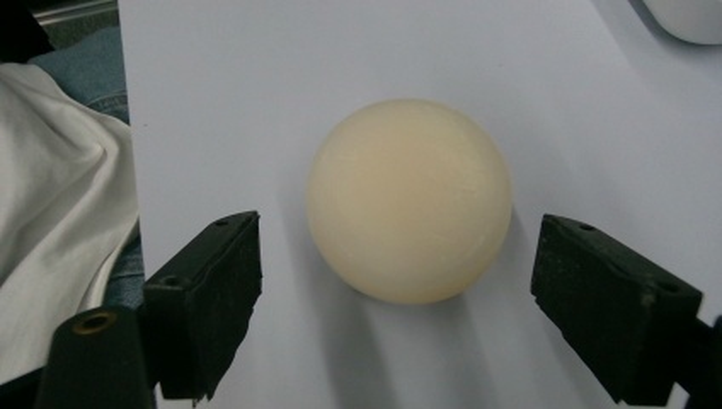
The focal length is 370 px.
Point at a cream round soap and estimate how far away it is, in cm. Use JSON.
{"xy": [409, 186], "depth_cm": 11.0}
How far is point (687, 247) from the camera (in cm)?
13.6
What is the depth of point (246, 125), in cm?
16.2
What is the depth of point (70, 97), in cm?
29.0
